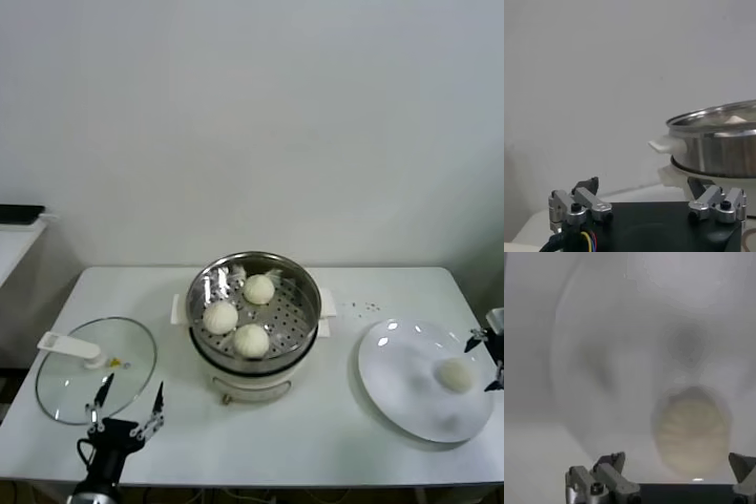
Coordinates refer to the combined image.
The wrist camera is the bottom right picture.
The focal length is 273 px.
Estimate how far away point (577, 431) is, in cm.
29.3
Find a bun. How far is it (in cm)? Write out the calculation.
Location: (689, 431)
Edge pixels: (662, 460), (721, 408)
Span in the image = √((721 − 662)² + (460 − 408)²) = 79 px
Physical span ≈ 9.0 cm
Depth = focal length × physical span / span in the image = 273 × 9.0 / 79 = 31.1 cm
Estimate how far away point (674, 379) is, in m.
0.31
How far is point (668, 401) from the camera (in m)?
0.31
